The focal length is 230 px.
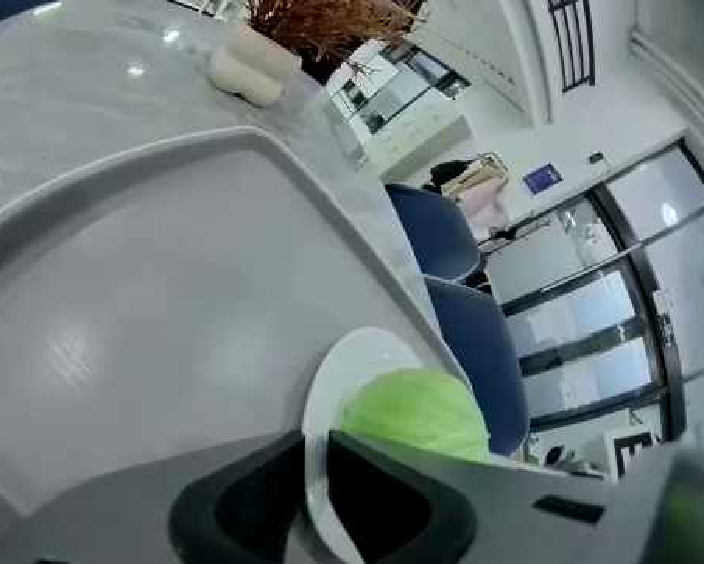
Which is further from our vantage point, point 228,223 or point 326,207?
point 326,207

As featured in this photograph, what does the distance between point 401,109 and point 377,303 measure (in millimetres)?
5380

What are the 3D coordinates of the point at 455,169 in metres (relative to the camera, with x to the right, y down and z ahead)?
(1.343, -1.469, 2.947)

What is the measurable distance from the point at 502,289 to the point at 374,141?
9.966 ft

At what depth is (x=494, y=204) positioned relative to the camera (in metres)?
2.907

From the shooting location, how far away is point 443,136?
3.276 metres

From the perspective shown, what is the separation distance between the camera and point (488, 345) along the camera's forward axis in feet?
1.286

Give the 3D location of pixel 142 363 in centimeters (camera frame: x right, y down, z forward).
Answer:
(-8.5, 3.1, 7.0)

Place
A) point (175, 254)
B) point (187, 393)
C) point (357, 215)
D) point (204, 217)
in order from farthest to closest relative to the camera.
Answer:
point (357, 215), point (204, 217), point (175, 254), point (187, 393)

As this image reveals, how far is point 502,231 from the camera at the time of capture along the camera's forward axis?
2.640m

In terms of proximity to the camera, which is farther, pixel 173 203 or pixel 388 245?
pixel 388 245

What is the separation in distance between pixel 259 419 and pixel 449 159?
422.7 centimetres

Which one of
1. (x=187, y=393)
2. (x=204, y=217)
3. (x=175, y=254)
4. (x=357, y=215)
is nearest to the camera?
(x=187, y=393)

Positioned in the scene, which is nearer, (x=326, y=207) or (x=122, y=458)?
(x=122, y=458)

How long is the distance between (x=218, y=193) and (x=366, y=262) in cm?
14.8

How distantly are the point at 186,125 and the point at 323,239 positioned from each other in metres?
0.165

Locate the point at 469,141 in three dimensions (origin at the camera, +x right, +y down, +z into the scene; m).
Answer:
(1.799, -2.154, 3.331)

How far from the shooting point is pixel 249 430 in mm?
91

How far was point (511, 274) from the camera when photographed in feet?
9.753

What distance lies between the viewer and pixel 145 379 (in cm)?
6.8

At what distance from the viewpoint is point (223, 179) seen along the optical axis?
0.493 feet

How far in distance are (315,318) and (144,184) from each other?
0.441 ft

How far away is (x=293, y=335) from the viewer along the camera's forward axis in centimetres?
13.9
